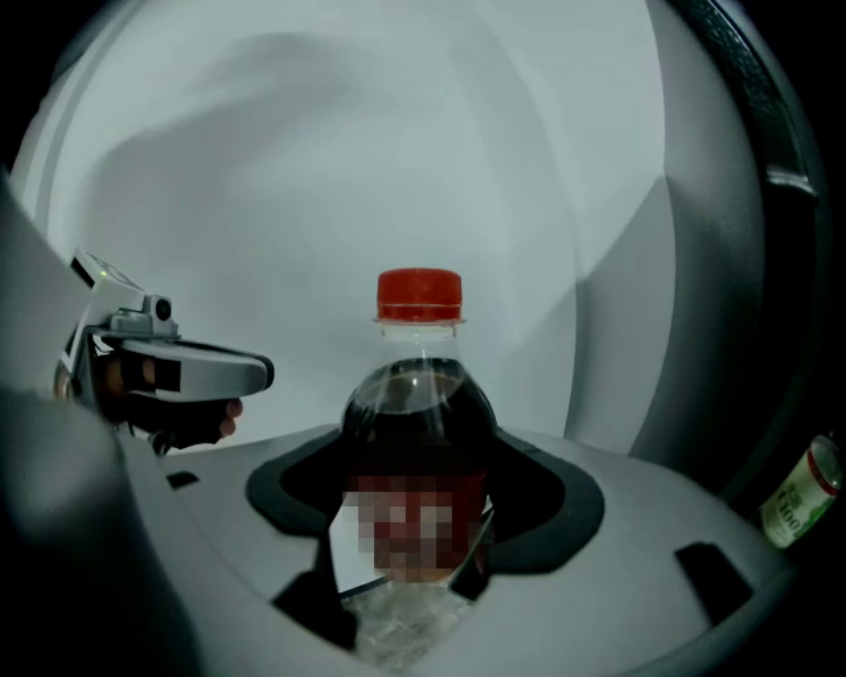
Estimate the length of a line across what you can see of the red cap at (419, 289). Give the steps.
Real size ≈ 2.2 cm
Edges: (419, 269), (419, 323)
Size in pixels = 323 − 269 = 54 px
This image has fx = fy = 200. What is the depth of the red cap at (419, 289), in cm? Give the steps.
Distance = focal length × real size / size in pixels = 200 × 2.2 / 54 = 8.1 cm
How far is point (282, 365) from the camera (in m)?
0.245
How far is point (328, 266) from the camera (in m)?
0.251
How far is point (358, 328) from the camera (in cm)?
29.0
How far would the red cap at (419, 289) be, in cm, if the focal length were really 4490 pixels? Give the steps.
Distance = focal length × real size / size in pixels = 4490 × 2.2 / 54 = 182.9 cm
